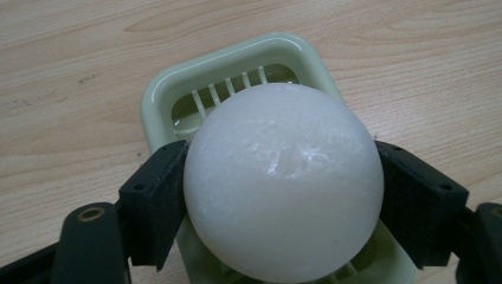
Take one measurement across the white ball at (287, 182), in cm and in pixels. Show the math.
Physical span ~ 6.0 cm
Endpoints: (184, 182), (383, 182)
Span in pixels = 383 - 184 = 199 px
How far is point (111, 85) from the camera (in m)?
0.148
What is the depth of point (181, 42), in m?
0.155
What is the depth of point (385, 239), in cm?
8.7
